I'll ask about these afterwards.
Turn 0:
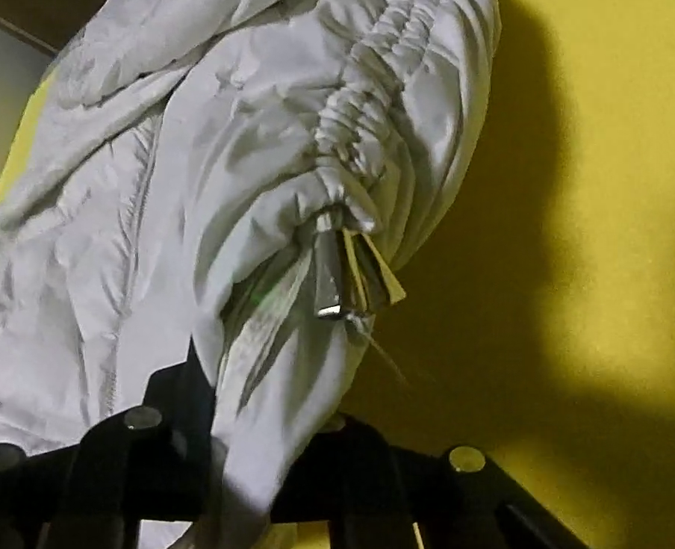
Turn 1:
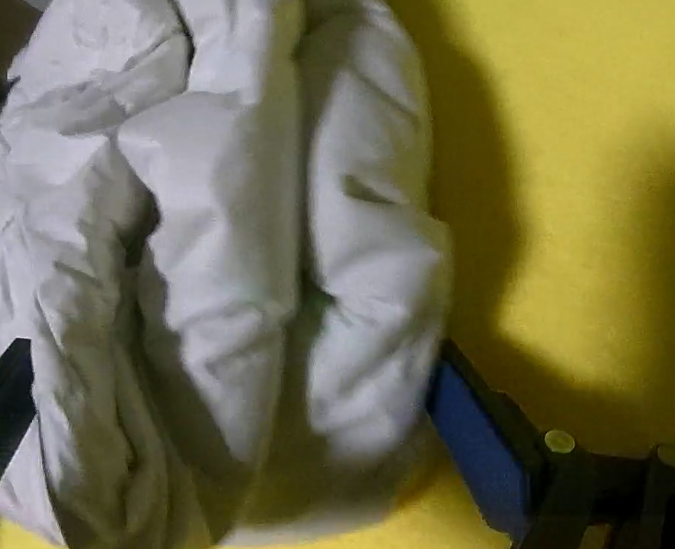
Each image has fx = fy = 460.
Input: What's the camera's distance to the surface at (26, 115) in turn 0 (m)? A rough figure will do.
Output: 0.73 meters.
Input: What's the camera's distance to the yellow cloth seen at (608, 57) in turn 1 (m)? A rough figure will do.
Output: 0.14 meters.
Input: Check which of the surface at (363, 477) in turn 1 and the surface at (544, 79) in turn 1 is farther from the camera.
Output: The surface at (544, 79) in turn 1.
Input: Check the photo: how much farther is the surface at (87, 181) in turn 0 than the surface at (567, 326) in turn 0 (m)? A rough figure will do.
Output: 0.16 meters.
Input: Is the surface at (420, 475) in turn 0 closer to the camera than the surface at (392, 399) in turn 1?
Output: Yes.
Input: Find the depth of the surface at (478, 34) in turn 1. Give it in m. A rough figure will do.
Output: 0.19 meters.
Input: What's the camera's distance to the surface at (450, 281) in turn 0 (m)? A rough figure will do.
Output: 0.17 meters.
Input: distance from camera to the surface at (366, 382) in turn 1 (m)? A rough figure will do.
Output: 0.11 meters.
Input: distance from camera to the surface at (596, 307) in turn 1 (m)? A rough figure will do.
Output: 0.12 meters.
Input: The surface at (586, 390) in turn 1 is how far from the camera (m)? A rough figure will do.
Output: 0.12 meters.
